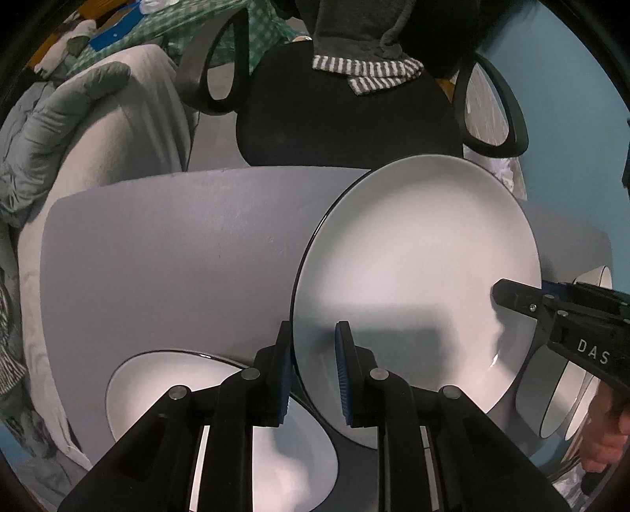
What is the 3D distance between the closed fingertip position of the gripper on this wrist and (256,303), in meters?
0.039

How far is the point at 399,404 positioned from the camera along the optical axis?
0.198 ft

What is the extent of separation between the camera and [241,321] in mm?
142

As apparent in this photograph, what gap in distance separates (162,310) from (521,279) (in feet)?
0.815

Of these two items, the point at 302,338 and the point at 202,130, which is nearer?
the point at 302,338

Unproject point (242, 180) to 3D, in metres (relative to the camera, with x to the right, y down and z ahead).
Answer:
(-0.046, -0.055, 0.145)

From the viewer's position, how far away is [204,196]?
143 millimetres

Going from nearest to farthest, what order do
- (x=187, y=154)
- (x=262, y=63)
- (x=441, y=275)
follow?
(x=441, y=275)
(x=262, y=63)
(x=187, y=154)

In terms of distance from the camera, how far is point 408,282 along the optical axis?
135 millimetres

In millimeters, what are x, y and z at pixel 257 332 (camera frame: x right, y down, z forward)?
(-35, 41, 143)

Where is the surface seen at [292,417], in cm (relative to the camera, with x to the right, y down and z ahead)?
(-1.3, 9.0, 12.2)

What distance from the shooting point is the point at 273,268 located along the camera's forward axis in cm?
14.5

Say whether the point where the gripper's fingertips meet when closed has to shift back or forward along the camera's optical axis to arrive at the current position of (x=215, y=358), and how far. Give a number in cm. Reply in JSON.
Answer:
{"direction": "back", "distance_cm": 1.9}

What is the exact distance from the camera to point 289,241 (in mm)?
146

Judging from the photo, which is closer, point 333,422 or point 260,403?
point 260,403

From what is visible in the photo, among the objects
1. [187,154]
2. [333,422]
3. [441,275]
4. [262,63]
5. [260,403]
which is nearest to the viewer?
[260,403]

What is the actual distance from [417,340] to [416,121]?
458 millimetres

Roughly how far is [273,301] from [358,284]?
0.052 meters

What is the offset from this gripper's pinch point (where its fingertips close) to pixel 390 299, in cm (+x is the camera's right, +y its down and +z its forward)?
(4.5, -1.5, 0.4)

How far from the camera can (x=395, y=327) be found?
0.442 ft

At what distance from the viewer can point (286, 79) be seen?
1.237 feet

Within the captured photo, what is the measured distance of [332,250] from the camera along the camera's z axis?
0.121 m

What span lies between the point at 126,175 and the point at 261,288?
0.630 m

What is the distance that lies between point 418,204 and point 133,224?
0.619 ft

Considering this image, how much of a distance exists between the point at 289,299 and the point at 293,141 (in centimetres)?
33.1

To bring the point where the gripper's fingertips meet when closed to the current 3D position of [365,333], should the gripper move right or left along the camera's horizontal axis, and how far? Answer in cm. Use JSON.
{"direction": "right", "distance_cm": 2.9}
